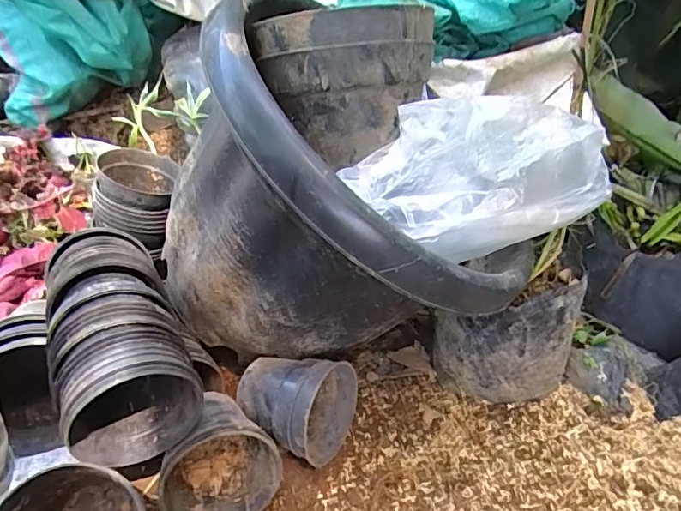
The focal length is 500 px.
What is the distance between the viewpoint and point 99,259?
54.5 centimetres

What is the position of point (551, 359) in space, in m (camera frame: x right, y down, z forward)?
(0.278, 0.138, 0.654)

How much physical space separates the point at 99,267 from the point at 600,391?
26.30 inches

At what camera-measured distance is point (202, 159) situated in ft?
1.95

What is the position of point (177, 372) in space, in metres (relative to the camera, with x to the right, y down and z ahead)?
(-0.148, 0.106, 0.450)

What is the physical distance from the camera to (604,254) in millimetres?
781

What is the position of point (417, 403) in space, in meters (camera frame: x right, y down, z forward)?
(0.110, 0.212, 0.710)

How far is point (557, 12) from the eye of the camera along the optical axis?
0.88 metres

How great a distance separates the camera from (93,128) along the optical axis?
1.03m

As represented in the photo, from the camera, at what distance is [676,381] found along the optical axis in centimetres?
64.8

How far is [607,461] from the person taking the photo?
0.59m

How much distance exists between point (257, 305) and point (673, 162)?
2.982 ft

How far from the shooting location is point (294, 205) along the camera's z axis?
41.8 cm

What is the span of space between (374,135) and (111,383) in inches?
14.62

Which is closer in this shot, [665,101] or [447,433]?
[447,433]

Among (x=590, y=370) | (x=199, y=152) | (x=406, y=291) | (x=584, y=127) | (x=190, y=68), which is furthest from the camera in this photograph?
(x=190, y=68)

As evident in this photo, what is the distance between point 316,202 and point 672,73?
1.18 metres

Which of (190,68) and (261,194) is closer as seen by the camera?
(261,194)

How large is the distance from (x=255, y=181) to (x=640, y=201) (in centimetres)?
70.4

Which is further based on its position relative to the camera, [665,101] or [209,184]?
[665,101]

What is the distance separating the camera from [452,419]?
679mm

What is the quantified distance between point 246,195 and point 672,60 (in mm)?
1176

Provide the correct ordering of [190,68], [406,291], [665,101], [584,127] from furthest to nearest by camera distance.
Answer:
1. [665,101]
2. [190,68]
3. [584,127]
4. [406,291]
